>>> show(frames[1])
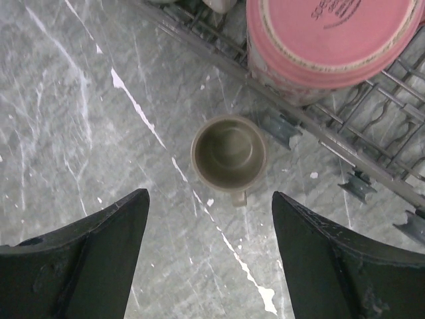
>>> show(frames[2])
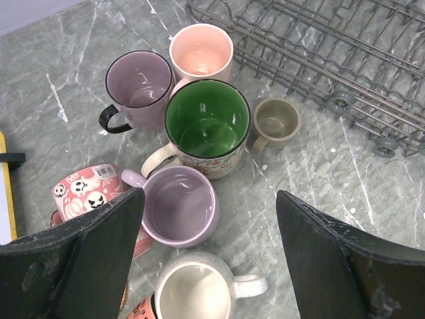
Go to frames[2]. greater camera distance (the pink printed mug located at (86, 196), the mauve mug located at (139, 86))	the mauve mug
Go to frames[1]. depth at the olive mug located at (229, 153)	269 mm
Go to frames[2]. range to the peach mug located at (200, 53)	393 mm
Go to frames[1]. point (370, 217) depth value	266 mm
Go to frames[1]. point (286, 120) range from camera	175 mm
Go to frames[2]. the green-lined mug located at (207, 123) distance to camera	385 mm
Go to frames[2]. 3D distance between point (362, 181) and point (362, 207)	38 mm
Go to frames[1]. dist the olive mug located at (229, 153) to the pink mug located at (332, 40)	156 mm
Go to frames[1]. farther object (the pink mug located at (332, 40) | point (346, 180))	point (346, 180)
